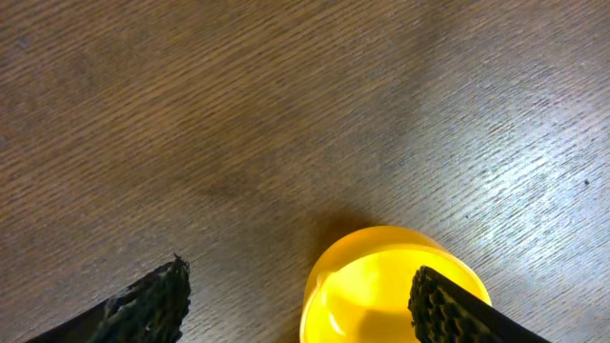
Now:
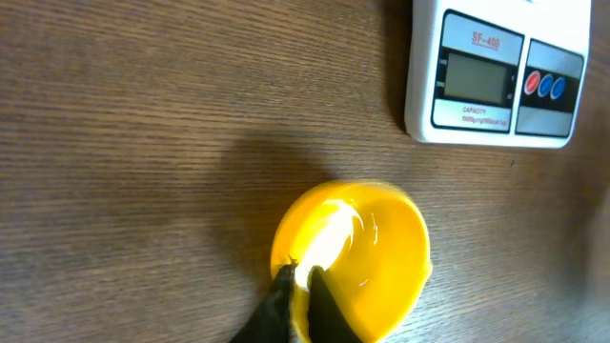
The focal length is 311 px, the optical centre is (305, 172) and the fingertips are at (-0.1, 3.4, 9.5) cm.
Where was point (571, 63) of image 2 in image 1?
out of view
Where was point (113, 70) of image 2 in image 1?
[110, 68]
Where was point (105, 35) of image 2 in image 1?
[88, 44]
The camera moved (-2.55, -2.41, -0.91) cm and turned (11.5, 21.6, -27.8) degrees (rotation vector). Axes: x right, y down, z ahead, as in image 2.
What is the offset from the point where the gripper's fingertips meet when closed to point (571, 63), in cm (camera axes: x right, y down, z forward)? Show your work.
In image 1: out of view, so can't triangulate
Estimated depth ≈ 20.2 cm
Right of the camera ≈ 17.5 cm
Down from the camera ≈ -7.2 cm
From the fingertips = (right, down, depth) − fingertips = (17.5, -7.2, 20.2) − (-0.1, 3.4, 9.5) = (17.6, -10.6, 10.7) cm
Between the fingers? no
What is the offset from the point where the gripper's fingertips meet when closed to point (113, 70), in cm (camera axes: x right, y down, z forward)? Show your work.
In image 1: (110, 68)
Lens distortion: small
Corrected for the turn = (110, 68) rotated by (-11.5, -21.6, 27.8) degrees = (10, -18)
Parallax in x = 10 − 113 = -103 px
Pixels from centre = 10 − 305 = -295 px
Depth = (focal length × move right − pixels from centre × move ahead) ÷ parallax = (311 × (-2.55) − (-295) × (-0.91)) ÷ (-103) = (-793.05 − 268.45) ÷ (-103) = -1061.5 ÷ (-103) = 10.3 cm
Right of the camera = (x − centre x) × depth ÷ focal length = (113 − 305) × 10.3 ÷ 311 = -6.4 cm
Down from the camera = (y − centre y) × depth ÷ focal length = (70 − 172) × 10.3 ÷ 311 = -3.4 cm
From the fingertips = (right, down, depth) − fingertips = (-6.4, -3.4, 10.3) − (-0.1, 3.4, 9.5) = (-6.3, -6.8, 0.8) cm
Between the fingers? no
